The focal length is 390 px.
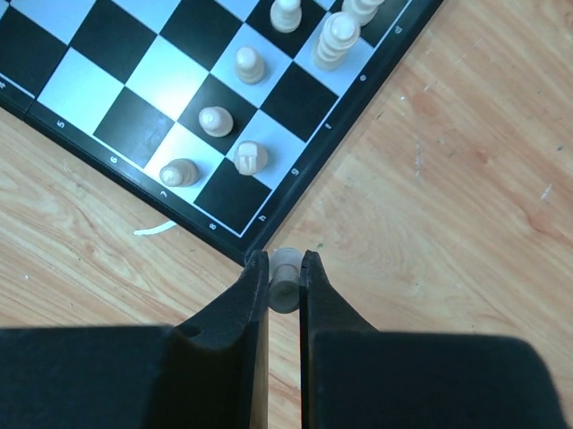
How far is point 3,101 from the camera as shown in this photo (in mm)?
203

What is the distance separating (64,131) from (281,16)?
0.421 feet

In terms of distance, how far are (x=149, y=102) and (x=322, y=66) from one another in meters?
0.093

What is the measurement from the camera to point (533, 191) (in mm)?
240

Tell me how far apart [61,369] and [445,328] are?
0.861ft

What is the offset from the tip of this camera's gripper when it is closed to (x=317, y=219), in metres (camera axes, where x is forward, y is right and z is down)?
(0.088, 0.018, -0.016)

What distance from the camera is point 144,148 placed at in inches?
8.27

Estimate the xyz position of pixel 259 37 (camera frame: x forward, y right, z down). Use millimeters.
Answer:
(202, -14, -93)

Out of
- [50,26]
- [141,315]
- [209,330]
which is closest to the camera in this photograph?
[209,330]

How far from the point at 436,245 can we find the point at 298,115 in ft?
0.397

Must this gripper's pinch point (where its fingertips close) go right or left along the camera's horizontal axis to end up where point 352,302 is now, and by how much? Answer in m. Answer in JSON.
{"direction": "right", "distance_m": 0.041}

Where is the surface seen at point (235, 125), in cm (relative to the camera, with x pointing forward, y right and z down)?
(20.9, -2.8, -4.8)

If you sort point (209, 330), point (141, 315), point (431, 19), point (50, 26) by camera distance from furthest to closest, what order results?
1. point (141, 315)
2. point (431, 19)
3. point (50, 26)
4. point (209, 330)

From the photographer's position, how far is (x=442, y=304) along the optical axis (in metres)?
0.250

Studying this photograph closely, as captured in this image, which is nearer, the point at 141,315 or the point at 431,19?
the point at 431,19

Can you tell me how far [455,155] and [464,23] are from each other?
0.078m

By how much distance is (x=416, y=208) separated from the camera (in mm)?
238

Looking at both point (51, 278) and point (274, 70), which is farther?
point (51, 278)

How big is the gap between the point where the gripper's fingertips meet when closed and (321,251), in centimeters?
9.4

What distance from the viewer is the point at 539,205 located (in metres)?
0.242

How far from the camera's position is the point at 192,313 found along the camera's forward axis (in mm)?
241

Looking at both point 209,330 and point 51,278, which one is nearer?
point 209,330

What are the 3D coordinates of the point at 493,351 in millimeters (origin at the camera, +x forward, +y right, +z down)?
(31, 17, 12)

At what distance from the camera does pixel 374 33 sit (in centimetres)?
20.4

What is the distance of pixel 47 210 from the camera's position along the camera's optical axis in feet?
0.753

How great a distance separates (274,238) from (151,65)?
4.56 inches

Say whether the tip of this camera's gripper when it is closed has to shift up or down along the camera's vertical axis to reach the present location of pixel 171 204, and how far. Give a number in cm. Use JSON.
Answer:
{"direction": "up", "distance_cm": 2.4}
